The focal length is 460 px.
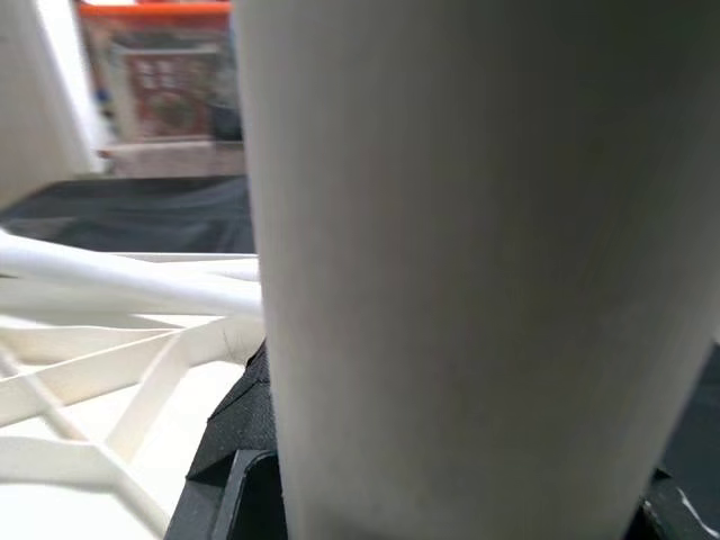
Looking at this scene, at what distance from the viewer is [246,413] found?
0.068 metres

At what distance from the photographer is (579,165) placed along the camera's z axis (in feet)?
0.133

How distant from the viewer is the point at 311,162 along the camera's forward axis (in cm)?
4.7

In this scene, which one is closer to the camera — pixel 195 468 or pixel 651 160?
pixel 651 160

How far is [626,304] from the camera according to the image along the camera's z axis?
0.045 m

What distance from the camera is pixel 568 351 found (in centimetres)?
4.7

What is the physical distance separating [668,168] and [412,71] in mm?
25

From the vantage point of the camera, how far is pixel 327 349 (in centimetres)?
5.4

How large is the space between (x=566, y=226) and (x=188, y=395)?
0.761 ft

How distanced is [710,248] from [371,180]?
0.111 ft

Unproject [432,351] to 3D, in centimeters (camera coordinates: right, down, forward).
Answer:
(0.8, 0.9, 4.9)

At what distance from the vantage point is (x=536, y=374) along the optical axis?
0.048m

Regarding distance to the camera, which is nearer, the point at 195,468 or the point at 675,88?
the point at 675,88

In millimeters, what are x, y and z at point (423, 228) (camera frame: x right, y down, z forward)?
(7, -4, 45)

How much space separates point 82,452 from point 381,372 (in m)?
0.196

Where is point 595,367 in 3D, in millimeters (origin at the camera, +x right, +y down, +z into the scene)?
(25, 11, 48)

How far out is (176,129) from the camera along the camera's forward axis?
30.85 inches

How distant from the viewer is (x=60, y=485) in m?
0.192

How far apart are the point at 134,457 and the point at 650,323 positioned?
0.220m

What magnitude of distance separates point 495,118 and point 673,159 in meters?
0.016
